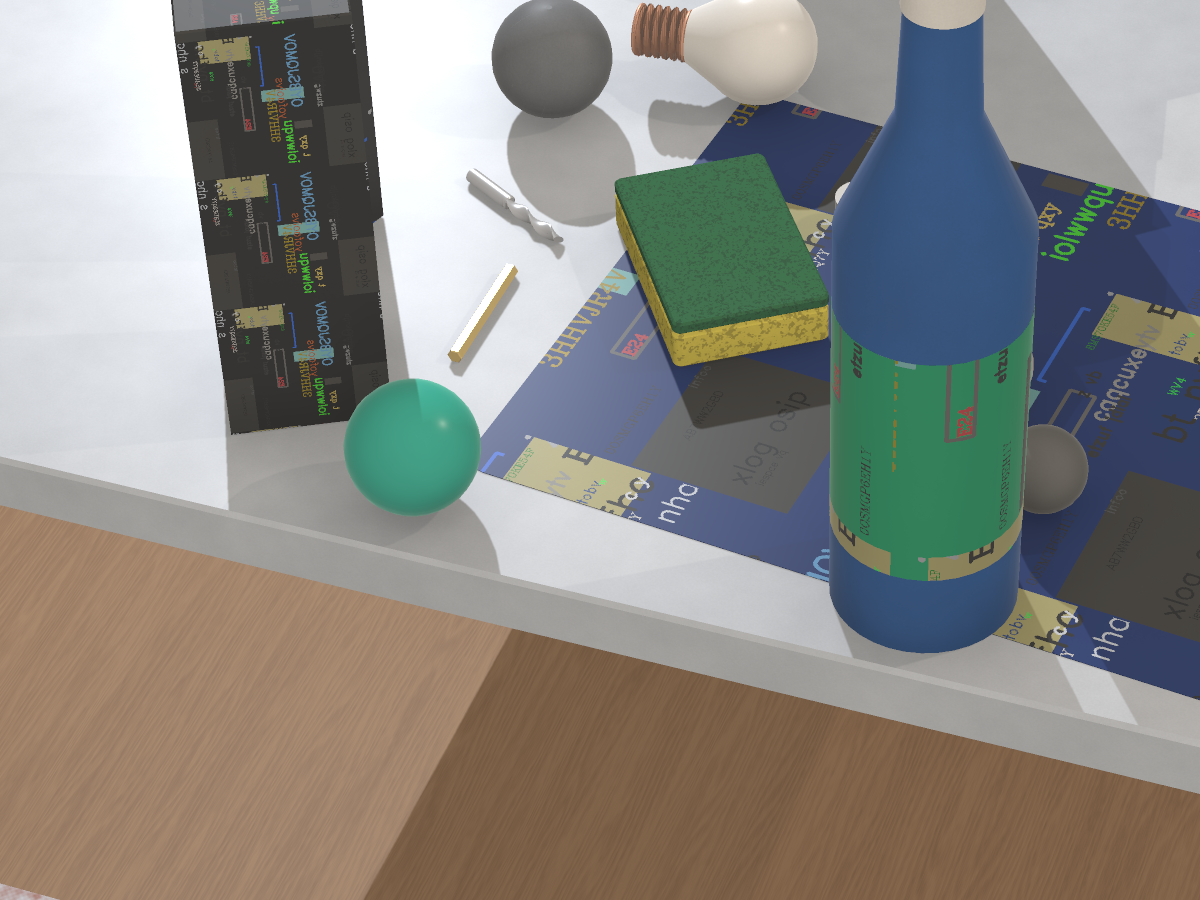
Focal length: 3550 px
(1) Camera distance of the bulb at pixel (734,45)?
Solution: 5.4 ft
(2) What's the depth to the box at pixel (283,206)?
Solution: 4.7 ft
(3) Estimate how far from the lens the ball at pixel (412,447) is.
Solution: 4.7 ft
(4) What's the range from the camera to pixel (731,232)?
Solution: 5.1 ft
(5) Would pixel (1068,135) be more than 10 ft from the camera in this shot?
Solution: No
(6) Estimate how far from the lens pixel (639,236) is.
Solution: 5.1 ft
